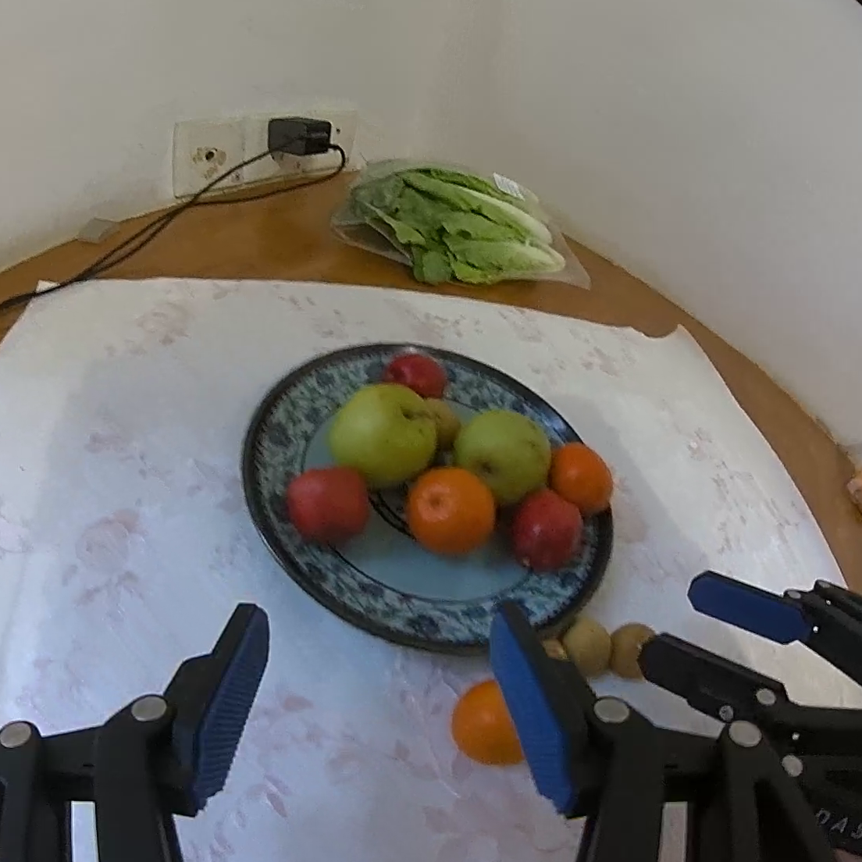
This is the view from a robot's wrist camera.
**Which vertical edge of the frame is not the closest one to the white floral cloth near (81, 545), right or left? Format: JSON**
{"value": "right"}

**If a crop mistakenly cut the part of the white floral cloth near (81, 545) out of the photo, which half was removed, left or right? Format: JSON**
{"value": "left"}

